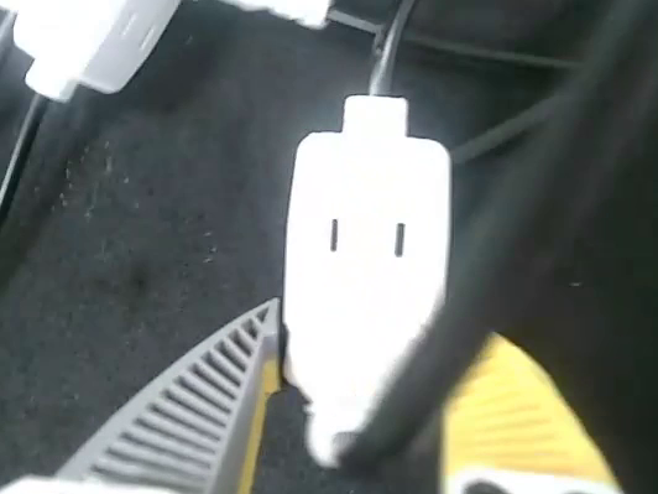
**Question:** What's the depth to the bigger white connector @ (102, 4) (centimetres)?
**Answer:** The bigger white connector @ (102, 4) sits about 12.7 centimeters away.

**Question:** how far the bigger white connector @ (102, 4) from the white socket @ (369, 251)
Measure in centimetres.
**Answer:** Around 8.3 centimeters.

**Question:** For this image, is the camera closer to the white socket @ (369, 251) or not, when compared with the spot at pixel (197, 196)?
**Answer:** yes

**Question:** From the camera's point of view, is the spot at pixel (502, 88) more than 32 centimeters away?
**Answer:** no

